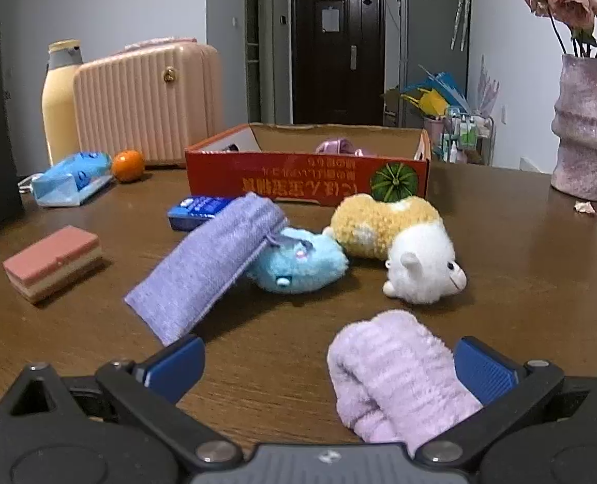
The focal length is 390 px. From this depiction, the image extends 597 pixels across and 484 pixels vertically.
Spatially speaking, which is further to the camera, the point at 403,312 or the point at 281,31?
the point at 281,31

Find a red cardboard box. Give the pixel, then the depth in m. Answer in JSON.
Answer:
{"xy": [309, 178], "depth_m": 0.481}

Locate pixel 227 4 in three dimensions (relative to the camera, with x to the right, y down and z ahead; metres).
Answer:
(-0.645, -2.031, 2.810)

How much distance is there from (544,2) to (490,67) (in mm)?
1857

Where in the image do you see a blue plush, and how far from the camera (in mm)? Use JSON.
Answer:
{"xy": [301, 263], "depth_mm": 306}

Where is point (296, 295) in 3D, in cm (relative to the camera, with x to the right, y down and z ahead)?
(-0.2, 4.5, 32.1)

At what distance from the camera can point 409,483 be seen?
47mm

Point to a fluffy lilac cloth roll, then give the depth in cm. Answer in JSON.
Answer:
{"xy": [394, 384], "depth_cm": 17.5}

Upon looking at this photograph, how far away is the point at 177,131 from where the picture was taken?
2.179ft

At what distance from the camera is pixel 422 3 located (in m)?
2.495

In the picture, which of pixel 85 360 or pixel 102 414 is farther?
pixel 85 360

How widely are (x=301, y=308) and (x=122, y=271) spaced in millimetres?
197

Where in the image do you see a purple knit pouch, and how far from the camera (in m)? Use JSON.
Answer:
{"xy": [210, 265], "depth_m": 0.286}

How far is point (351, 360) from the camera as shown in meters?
0.193

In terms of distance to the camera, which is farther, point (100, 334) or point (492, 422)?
point (100, 334)

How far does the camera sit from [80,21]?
269.9 cm

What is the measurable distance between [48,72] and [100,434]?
0.952 meters

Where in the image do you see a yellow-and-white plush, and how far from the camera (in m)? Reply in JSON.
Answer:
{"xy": [402, 245], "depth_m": 0.303}

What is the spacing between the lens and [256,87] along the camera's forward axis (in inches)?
154.39

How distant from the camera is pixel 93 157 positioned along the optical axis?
0.618 meters

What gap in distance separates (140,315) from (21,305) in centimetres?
15.7

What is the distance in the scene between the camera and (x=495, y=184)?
1.901ft
